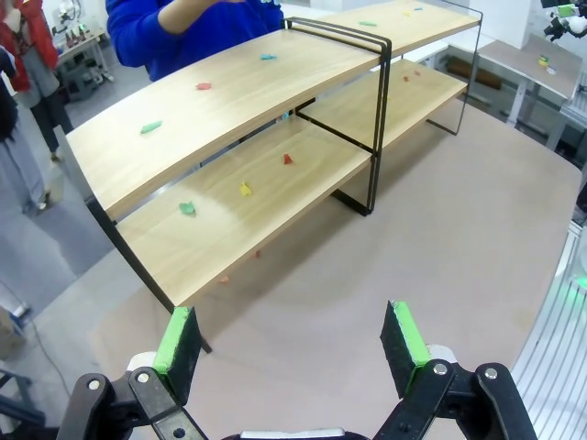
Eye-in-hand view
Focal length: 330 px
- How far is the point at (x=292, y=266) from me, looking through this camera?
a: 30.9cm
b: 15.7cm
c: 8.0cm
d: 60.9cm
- d
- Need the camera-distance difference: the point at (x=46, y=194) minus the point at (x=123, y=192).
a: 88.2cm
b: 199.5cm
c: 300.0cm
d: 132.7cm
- b
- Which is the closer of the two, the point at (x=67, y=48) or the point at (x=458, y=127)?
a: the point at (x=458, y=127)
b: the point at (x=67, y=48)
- a
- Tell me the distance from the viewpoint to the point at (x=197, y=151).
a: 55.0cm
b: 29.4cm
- b
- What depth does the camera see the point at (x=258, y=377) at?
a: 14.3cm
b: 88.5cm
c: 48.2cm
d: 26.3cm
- c
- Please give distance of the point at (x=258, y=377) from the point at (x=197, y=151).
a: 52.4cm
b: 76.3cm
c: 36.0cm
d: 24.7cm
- c
